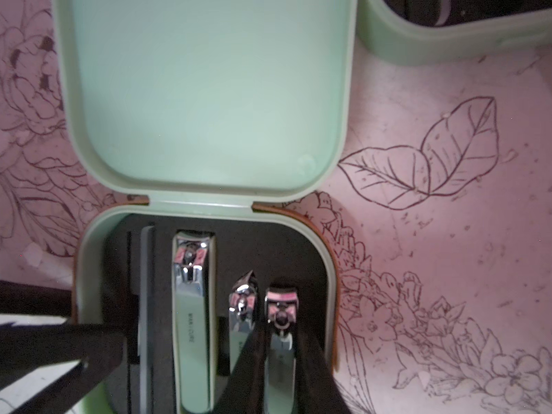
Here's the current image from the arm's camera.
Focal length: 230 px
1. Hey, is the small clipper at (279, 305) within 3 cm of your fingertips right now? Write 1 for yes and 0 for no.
1
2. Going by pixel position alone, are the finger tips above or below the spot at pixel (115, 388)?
The finger tips appear above the spot at pixel (115, 388) in the photo.
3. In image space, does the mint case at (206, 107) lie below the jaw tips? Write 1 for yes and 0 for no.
0.
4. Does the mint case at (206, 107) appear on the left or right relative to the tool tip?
Left, as far as I can tell.
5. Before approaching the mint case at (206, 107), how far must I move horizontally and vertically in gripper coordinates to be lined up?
It's 1.1 in left and 3.1 in up.
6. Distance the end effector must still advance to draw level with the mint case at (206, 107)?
1.2 in along the approach axis.
